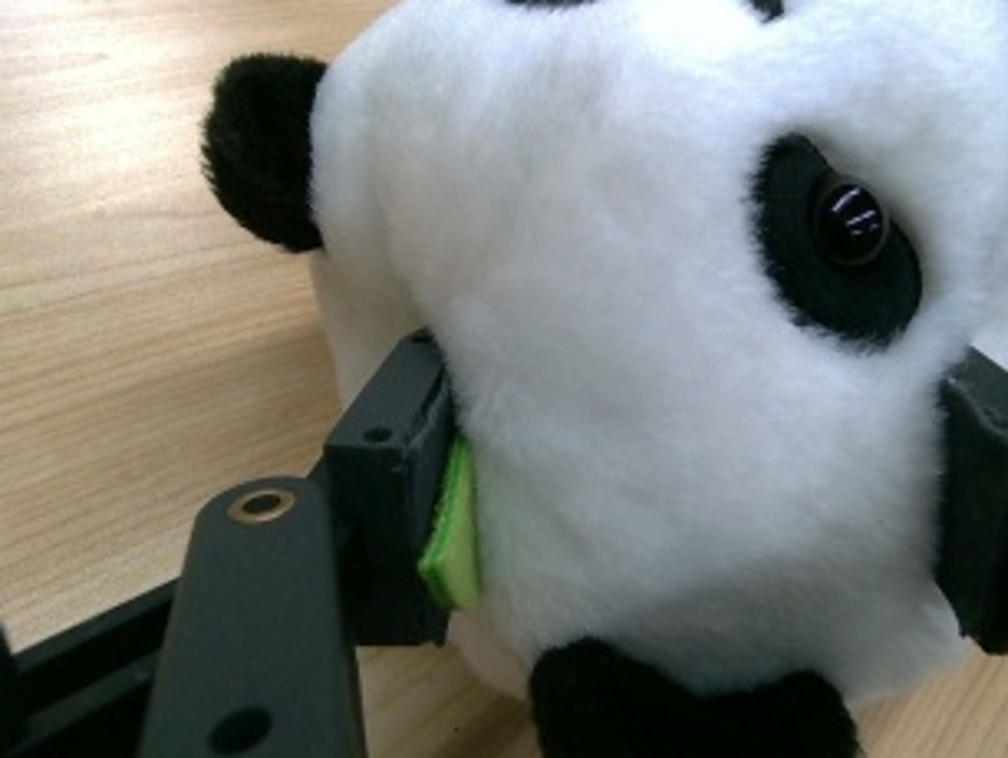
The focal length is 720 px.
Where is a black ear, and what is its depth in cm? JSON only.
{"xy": [265, 87], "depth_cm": 11.9}
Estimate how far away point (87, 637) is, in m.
0.063
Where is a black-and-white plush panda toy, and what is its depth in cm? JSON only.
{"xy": [713, 189], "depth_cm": 8.7}
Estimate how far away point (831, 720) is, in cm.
9.1
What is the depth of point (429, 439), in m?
0.079
